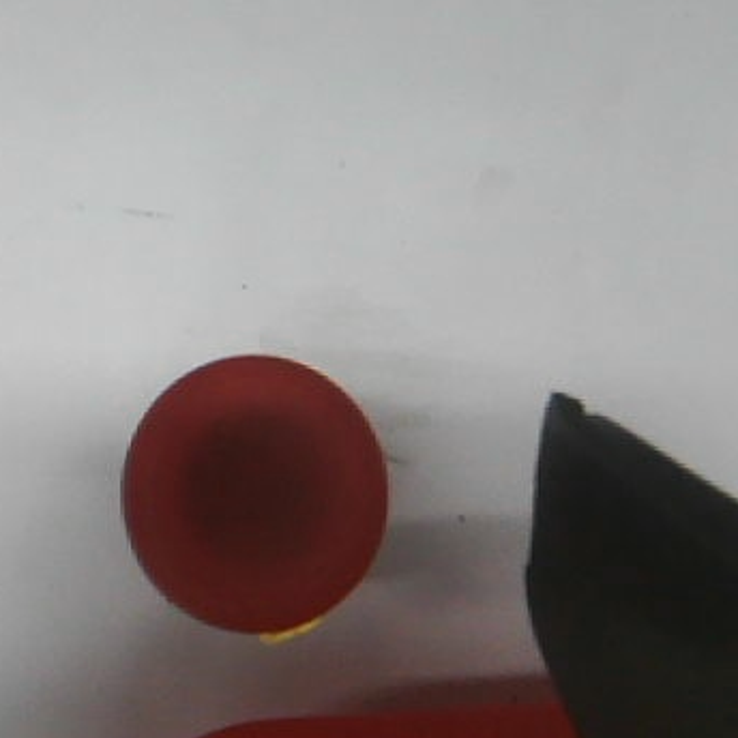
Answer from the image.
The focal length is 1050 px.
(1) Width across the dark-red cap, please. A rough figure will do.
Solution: about 0.04 m
